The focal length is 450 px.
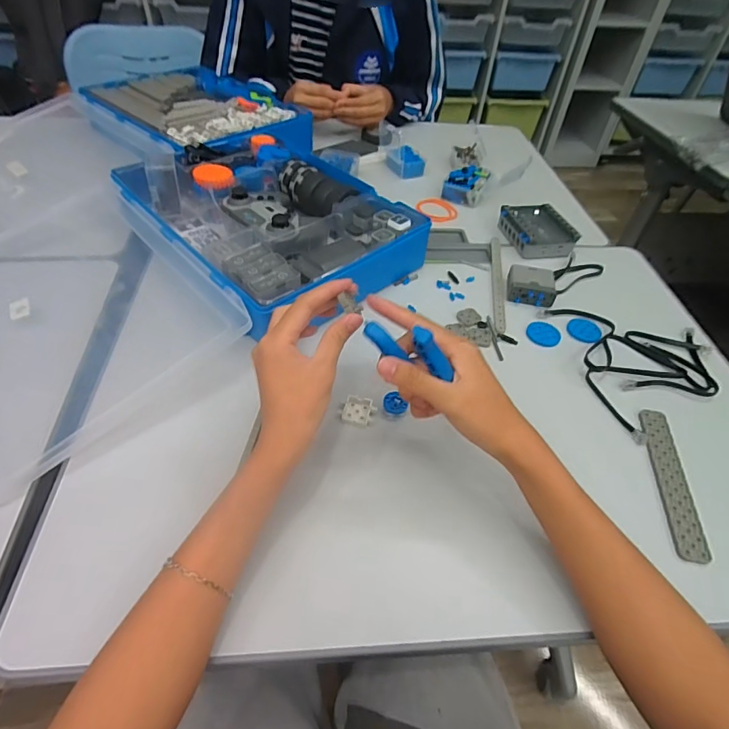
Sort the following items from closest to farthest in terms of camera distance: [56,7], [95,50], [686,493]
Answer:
[686,493]
[95,50]
[56,7]

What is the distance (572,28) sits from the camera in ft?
6.054

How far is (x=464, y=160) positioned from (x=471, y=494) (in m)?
0.653

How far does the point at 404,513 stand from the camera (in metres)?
0.376

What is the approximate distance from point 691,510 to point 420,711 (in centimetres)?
29.8

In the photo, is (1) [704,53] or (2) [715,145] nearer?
(2) [715,145]

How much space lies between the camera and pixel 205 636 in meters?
0.287

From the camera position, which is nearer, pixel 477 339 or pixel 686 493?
pixel 686 493

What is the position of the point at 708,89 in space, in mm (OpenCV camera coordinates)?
(1513, -1209, 1988)

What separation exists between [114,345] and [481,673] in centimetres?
49.8

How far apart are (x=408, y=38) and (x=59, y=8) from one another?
1.276m

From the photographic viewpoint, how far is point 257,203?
0.596m

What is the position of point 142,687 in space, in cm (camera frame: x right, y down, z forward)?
(-12.6, 18.2, 25.5)

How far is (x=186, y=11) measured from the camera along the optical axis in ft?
5.644

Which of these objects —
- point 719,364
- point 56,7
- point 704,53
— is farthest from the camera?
point 704,53

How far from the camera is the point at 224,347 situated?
0.447 metres

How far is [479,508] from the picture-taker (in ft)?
1.246

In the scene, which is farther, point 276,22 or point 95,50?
point 95,50

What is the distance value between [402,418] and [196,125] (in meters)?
0.610

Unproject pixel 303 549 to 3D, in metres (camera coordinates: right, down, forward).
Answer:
(-0.047, 0.144, 0.353)

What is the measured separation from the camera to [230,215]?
59.4 centimetres

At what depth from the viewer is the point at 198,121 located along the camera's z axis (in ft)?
2.431

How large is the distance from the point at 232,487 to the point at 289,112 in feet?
2.353
